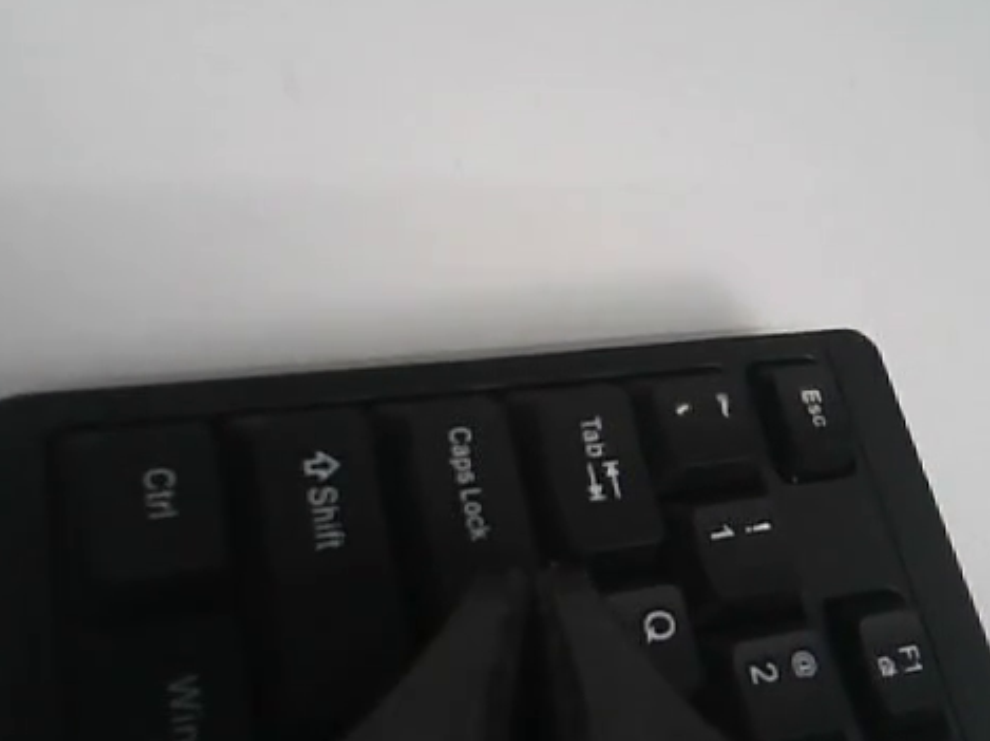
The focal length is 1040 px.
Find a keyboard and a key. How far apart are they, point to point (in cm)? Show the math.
Keyboard: at (172, 583), depth ≈ 11.9 cm
Key: at (140, 484), depth ≈ 12.2 cm
Offset in the image plane ≈ 1.2 cm
Depth offset = 12.2 - 11.9 = 0.3 cm
Straight-line distance = √(offset in the image plane² + depth offset²) = √(1.2² + 0.3²) = 1.2 cm
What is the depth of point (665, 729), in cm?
8.0
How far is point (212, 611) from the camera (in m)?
0.119
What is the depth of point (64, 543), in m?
0.119
